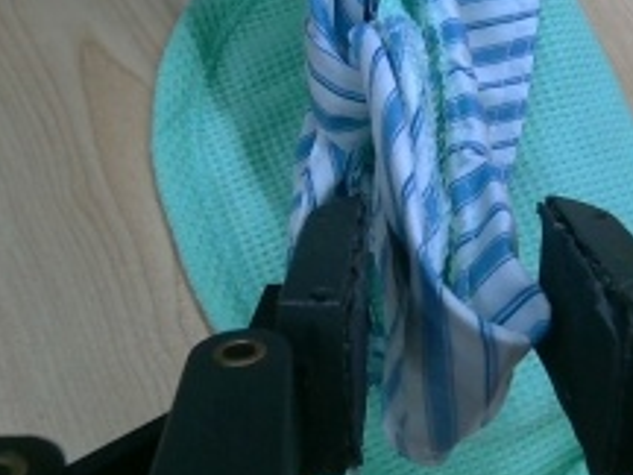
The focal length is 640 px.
State how much farther from the camera the green cloth at <221, 151> is than the striped cloth at <411, 77>. Report lengths in cm. No need to be exact. Digits only.
8
State how much farther from the camera the spot at pixel <109, 215> is than the spot at pixel <423, 230>. Report lengths in cm. No need to be exact. Digits only.
8
State how much farther from the camera the spot at pixel <244, 315> is than the spot at pixel <426, 7>. Report lengths in cm. No need to be exact. Digits only.
5
